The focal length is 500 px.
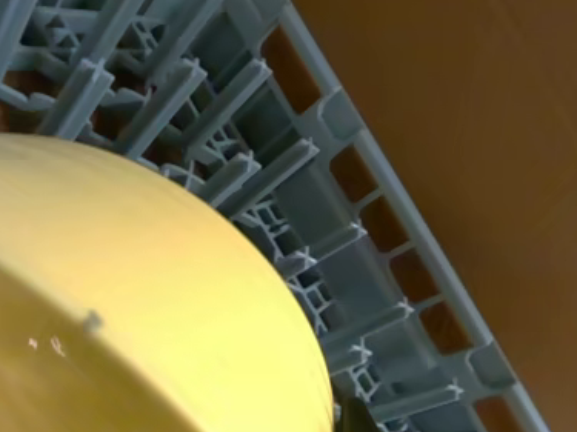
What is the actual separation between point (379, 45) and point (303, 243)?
0.221 m

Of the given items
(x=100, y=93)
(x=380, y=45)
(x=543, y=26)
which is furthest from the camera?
(x=380, y=45)

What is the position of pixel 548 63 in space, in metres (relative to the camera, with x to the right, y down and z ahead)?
(0.207, -0.121, 0.386)

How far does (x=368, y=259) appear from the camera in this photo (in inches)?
12.69

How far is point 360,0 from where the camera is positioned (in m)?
0.457

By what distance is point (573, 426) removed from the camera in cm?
41.9

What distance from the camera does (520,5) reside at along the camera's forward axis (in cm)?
39.0

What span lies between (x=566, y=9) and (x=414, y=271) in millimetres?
243

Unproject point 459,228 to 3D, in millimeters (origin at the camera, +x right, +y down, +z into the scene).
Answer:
(157, 11, 448)

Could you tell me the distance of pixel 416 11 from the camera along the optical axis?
434mm

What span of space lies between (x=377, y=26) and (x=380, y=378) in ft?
1.013

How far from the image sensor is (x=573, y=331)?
407 mm

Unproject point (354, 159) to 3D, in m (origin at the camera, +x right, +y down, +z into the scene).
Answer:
(0.043, -0.036, 0.323)

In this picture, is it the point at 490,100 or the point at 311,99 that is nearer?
the point at 311,99

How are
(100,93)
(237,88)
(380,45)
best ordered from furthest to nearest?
(380,45) > (237,88) > (100,93)

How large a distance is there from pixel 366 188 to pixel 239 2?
147mm

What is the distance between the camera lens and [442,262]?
299mm

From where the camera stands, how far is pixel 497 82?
16.11 inches

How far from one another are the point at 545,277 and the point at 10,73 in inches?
16.26

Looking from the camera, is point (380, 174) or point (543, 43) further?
point (543, 43)

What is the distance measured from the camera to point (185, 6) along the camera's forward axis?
0.325 meters

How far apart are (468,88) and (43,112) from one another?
325 millimetres

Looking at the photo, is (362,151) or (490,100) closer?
(362,151)
